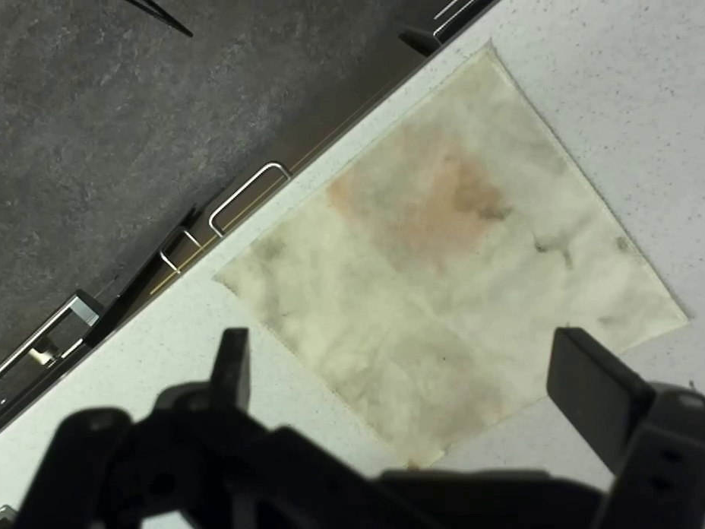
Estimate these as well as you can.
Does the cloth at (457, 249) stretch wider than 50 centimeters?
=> No
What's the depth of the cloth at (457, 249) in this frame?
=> 18.7 inches
